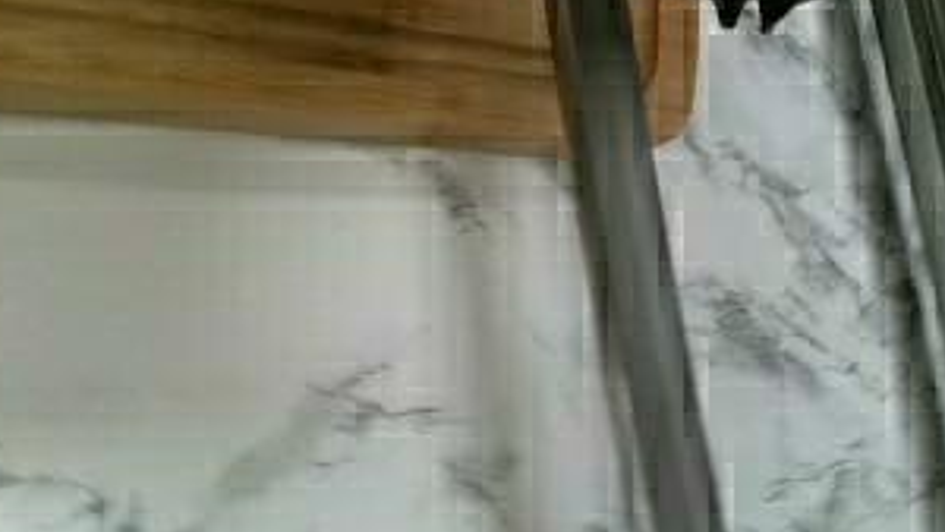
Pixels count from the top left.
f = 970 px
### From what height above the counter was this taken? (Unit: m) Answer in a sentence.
The camera is at 0.225 m.

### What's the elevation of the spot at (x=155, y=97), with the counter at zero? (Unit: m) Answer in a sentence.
Its height is 0.019 m.

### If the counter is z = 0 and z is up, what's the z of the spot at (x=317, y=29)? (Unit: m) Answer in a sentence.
It's 0.019 m up.

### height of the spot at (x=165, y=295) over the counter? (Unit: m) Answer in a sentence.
It's 0.000 m up.

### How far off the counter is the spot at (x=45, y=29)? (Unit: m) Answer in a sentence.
It's 0.020 m up.

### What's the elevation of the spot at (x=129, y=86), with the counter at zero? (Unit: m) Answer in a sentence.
It's 0.019 m up.

